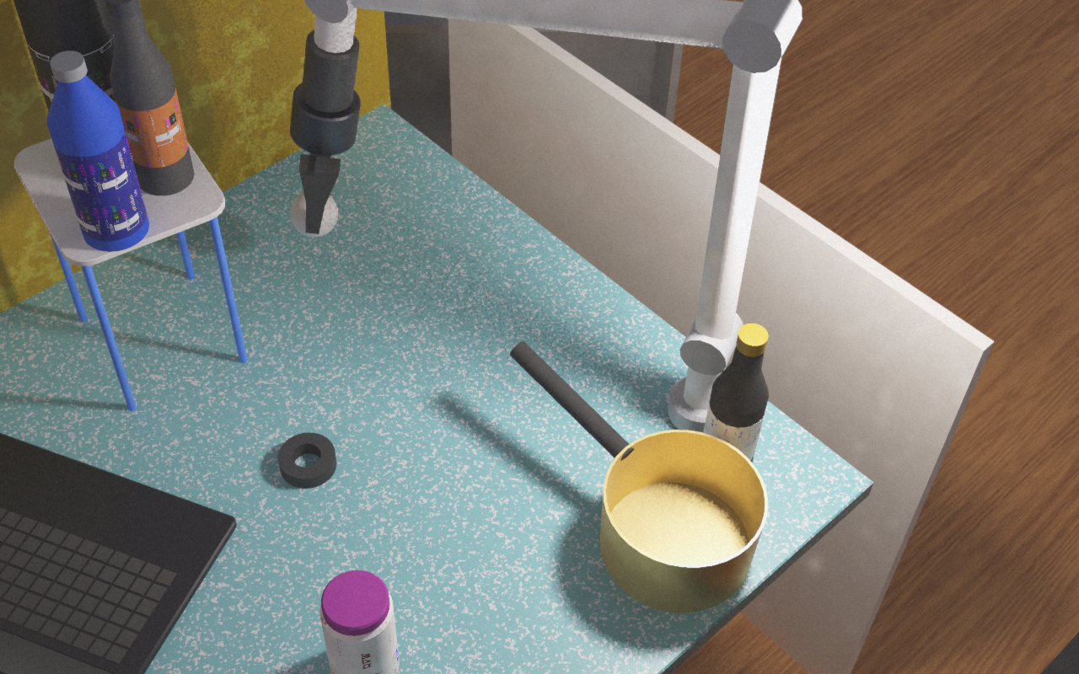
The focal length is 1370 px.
The depth of the bottle at column 95, row 158 is 129 cm.
Judging by eye, the surface at column 525, row 156 is 200 cm from the camera.
The camera depth at the pot at column 668, row 506 is 151 cm.
The estimated depth of the jar at column 359, row 625 from the camera is 126 cm.
The surface at column 219, row 517 lies at roughly 148 cm from the camera.
The camera sees the surface at column 151, row 604 at a depth of 140 cm.
Checking the surface at column 527, row 19 against the surface at column 103, row 490, the farther from the camera turns out to be the surface at column 103, row 490.
